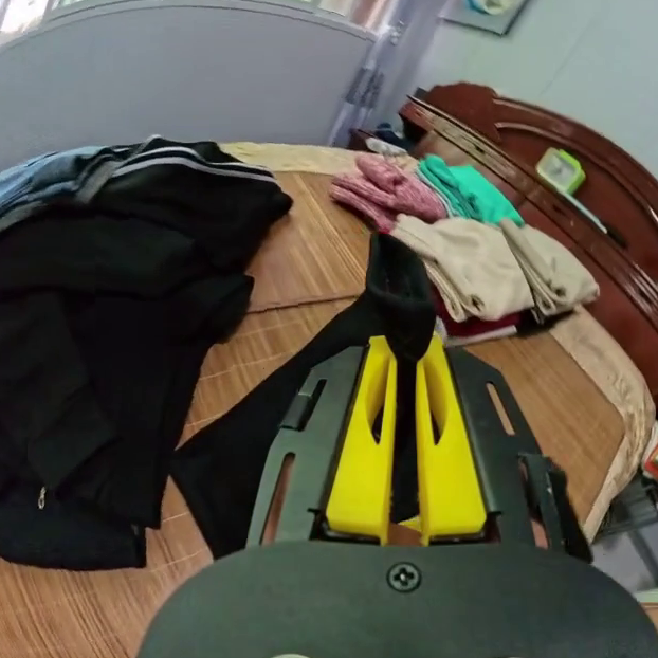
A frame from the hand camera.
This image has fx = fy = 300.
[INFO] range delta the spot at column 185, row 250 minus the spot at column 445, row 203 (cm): -43.8
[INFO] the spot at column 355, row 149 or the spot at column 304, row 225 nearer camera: spot at column 304, row 225
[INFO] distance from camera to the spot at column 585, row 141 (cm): 85.3
